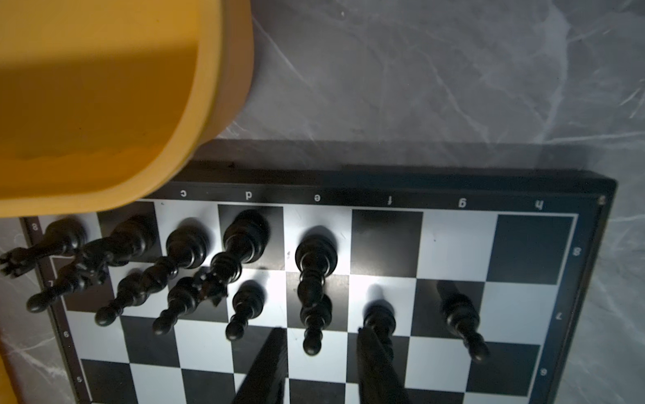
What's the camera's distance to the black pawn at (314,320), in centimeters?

13.5 cm

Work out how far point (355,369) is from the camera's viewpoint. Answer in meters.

0.155 m

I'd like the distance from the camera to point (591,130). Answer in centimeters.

12.4 cm

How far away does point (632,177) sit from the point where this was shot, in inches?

5.1 in

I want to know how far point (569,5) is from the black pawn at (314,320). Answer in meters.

0.167 m

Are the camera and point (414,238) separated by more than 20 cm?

No

